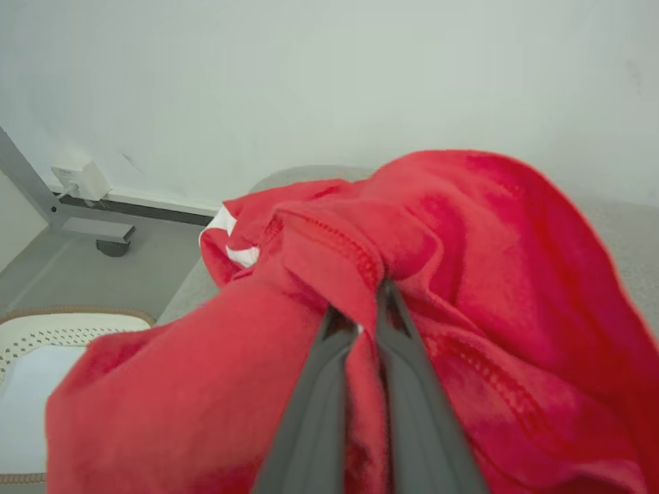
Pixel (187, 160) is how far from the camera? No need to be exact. 723 mm
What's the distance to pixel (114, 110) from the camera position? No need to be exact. 683 mm
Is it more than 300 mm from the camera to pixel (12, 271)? Yep
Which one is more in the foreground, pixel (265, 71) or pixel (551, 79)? Pixel (551, 79)
